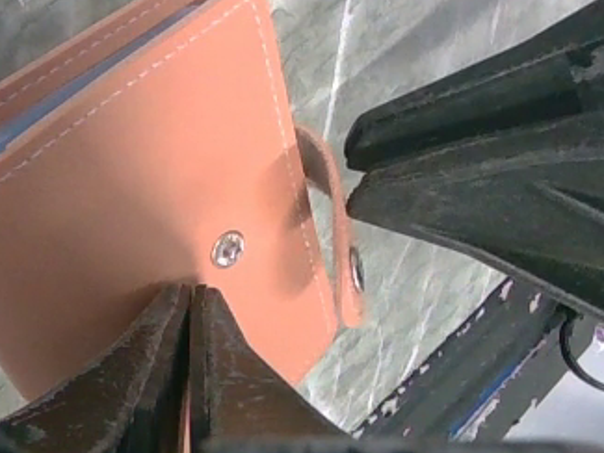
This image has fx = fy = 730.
distance camera to the spot at (521, 116): 15.7 cm.
estimated depth of the spot at (385, 2): 19.3 cm.
camera-nearest of the spot at (584, 54) and the spot at (259, 433): The spot at (259, 433).
farther target (the spot at (493, 38), the spot at (404, 168)): The spot at (493, 38).
